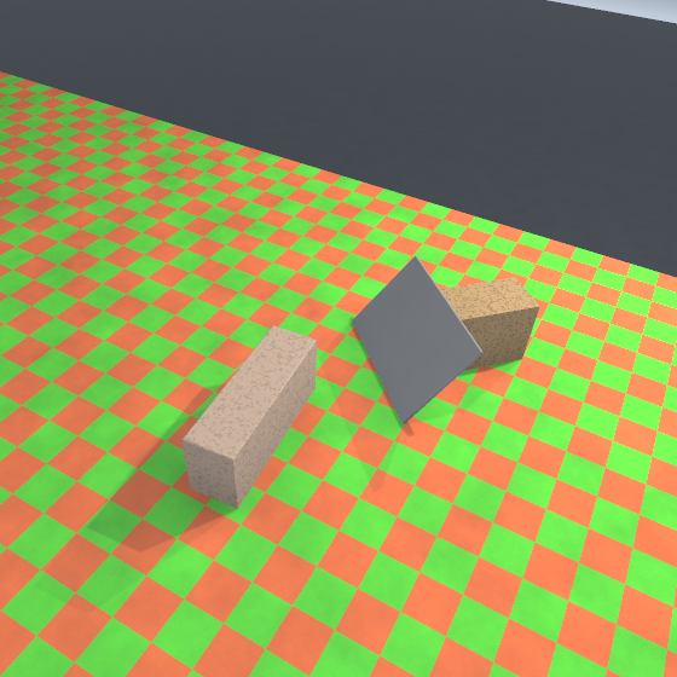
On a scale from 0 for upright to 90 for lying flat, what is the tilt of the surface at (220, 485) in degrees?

roughly 0 degrees

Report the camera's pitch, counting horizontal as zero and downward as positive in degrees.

roughly 42 degrees

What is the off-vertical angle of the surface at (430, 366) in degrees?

roughly 41 degrees

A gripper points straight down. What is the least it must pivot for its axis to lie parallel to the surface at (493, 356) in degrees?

roughly 0 degrees

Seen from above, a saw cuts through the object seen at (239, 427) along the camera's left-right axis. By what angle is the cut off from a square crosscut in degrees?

roughly 21 degrees

